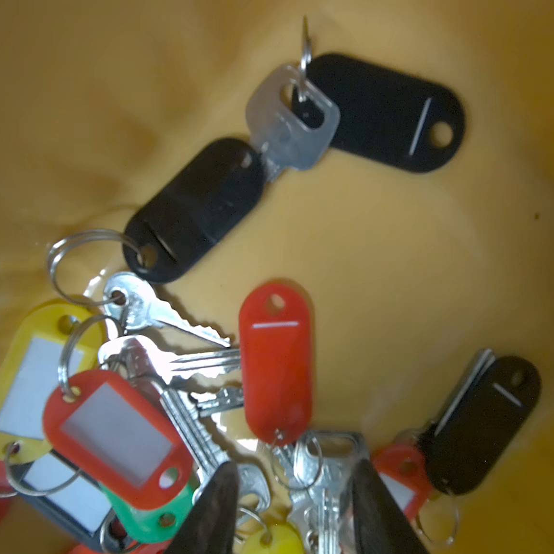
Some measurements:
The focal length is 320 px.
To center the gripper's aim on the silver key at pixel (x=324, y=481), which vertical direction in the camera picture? Down
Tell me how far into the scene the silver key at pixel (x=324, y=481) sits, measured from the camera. Approx. 108 millimetres
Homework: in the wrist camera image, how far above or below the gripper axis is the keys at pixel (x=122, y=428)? 11 millimetres up
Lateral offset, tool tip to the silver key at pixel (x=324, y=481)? 9 millimetres to the right
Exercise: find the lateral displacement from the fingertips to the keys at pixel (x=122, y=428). 51 millimetres to the left
